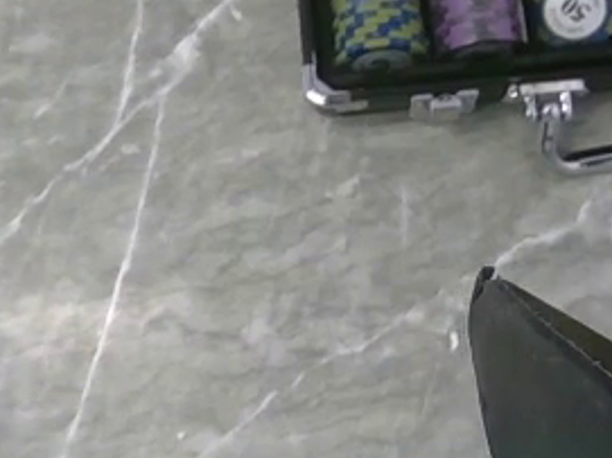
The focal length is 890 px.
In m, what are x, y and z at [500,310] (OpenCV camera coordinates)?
(0.029, 0.012, 0.137)

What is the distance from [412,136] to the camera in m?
0.42

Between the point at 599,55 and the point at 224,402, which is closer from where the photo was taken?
the point at 599,55

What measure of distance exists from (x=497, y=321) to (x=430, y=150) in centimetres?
28.4

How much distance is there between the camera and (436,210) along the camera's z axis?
0.41m

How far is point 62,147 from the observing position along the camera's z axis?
1.398 feet

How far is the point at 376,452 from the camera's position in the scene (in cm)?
39.6

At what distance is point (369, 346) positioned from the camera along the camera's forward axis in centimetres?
40.4

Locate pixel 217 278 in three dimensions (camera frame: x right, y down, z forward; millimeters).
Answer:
(-41, 23, 412)

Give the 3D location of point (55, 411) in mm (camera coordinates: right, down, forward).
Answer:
(-116, 84, 407)

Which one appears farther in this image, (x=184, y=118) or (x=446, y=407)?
(x=184, y=118)

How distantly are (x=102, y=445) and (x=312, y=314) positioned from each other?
113 mm

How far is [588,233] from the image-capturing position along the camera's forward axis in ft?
1.33

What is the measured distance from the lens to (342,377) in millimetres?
402

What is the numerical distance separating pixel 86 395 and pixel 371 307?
13.7cm

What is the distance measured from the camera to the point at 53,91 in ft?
1.41

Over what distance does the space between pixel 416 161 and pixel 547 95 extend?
66mm

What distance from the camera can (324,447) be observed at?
0.40 meters

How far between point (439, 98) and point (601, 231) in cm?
9.6

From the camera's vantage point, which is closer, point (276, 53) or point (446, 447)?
point (446, 447)

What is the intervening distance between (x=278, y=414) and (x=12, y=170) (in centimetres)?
17.4
